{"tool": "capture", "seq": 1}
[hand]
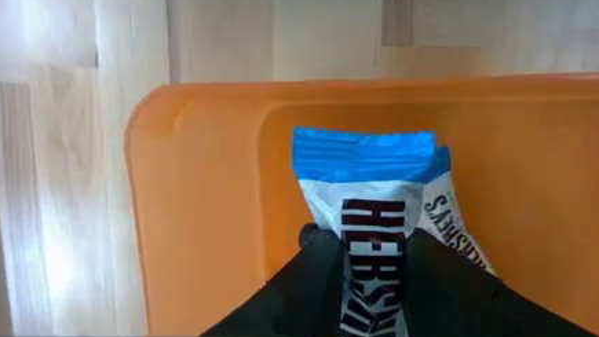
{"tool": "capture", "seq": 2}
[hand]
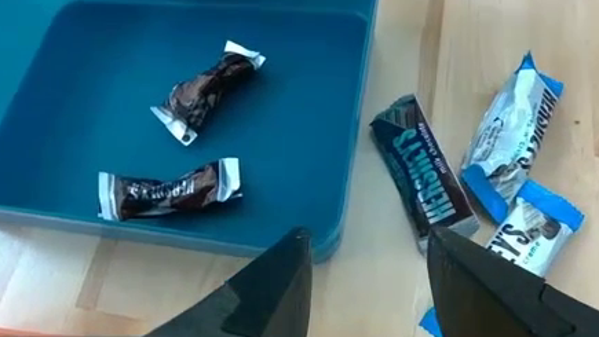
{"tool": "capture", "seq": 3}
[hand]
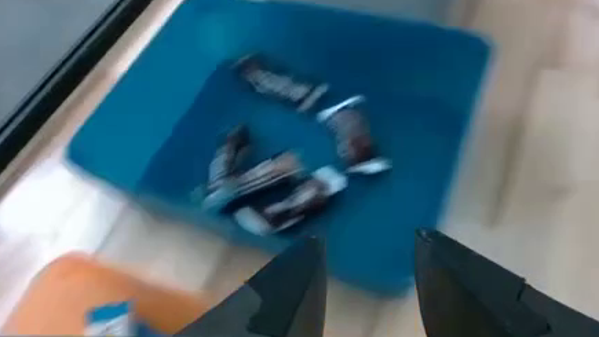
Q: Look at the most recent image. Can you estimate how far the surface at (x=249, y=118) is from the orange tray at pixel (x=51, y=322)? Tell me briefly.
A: 20.4cm
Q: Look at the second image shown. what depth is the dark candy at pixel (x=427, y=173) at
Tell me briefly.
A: About 22.3cm.
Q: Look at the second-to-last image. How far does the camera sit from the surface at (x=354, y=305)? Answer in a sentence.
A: It's roughly 22.0cm from the lens.
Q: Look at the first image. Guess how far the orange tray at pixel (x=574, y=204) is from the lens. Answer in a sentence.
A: It's about 15.4cm away.
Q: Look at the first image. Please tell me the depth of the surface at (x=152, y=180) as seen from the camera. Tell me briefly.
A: Somewhere near 21.5cm.
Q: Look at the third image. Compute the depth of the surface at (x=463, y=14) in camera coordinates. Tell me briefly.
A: About 39.4cm from the camera.
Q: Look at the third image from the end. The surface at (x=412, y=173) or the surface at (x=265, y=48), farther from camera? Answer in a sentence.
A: The surface at (x=265, y=48) is deeper.
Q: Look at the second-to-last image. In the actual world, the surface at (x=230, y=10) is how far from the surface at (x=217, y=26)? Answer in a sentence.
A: It comes to 1.6cm.
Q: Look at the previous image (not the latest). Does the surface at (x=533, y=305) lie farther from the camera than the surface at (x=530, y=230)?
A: No.
